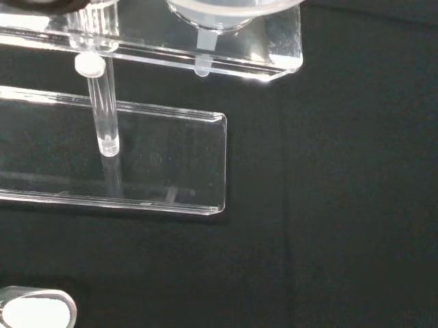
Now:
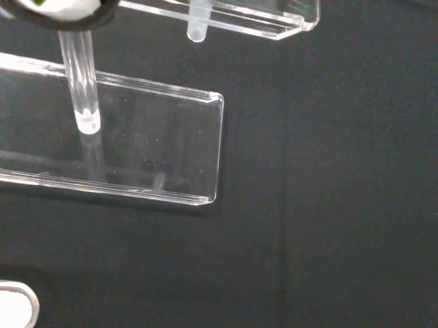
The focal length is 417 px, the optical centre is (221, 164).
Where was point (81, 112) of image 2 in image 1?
[103, 138]
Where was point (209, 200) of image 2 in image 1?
[219, 210]
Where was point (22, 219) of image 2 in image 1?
[56, 234]
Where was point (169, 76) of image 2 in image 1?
[177, 100]
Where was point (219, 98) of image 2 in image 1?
[222, 118]
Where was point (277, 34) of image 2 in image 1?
[269, 76]
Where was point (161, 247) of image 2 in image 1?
[178, 253]
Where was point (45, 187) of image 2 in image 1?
[73, 205]
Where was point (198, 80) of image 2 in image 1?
[203, 102]
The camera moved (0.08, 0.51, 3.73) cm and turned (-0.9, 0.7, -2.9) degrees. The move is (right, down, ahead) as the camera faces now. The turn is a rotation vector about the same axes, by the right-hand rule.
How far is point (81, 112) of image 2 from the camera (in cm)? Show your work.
In image 1: (103, 138)
Lens distortion: small
Corrected for the turn = (103, 138) rotated by (0.9, -0.7, 2.9) degrees = (99, 125)
Parallax in x = 99 - 81 = 18 px
Pixels from centre = 99 - 221 = -122 px
Depth = (focal length * move right - pixels from centre * move ahead) / parallax = (417 * 0.08 - (-122) * 3.73) / 18 = (33.36 - (-455.06)) / 18 = 488.42 / 18 = 27.1 cm
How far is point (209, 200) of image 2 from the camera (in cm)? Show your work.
In image 1: (219, 210)
Lens distortion: small
Corrected for the turn = (219, 210) rotated by (0.9, -0.7, 2.9) degrees = (212, 203)
Parallax in x = 212 - 209 = 3 px, too small to triangulate
Depth ~ 31.4 cm
